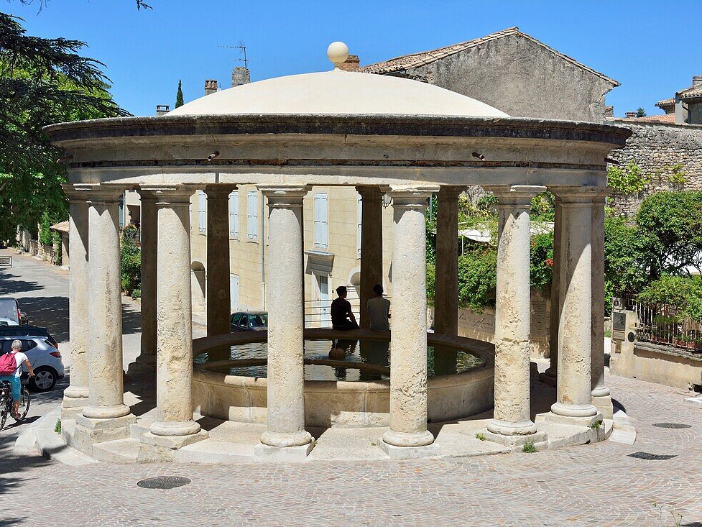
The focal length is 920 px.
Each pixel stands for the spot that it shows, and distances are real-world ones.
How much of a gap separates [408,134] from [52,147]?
45.1ft

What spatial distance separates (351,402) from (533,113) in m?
23.6

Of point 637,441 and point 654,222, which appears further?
point 654,222

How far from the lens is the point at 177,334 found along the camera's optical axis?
1352 cm

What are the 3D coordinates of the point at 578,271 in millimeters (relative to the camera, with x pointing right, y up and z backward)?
(3681, -128, -14813)

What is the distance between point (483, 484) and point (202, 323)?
2692 centimetres

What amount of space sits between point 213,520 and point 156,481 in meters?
1.92

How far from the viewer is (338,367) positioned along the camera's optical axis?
668 inches

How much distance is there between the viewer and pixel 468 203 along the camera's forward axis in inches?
1350

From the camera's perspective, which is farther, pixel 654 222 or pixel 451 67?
pixel 451 67

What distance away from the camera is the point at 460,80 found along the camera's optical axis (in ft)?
109

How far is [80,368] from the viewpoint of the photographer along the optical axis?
15.9 meters

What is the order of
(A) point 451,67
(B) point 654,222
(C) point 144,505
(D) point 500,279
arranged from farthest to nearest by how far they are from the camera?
(A) point 451,67 → (B) point 654,222 → (D) point 500,279 → (C) point 144,505

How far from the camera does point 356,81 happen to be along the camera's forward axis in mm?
14930

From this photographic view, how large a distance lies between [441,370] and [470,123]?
5.40 metres

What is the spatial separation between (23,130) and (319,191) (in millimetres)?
13397

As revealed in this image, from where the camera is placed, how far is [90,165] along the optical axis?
1433 cm

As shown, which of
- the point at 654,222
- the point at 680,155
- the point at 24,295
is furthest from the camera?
the point at 24,295

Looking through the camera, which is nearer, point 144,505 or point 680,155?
point 144,505

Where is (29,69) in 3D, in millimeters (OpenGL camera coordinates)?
(-8841, 5340, -25165)

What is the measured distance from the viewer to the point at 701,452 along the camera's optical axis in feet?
47.7

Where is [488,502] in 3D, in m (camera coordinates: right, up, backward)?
(1.70, -2.96, -11.38)

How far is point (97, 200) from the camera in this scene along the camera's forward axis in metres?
14.3
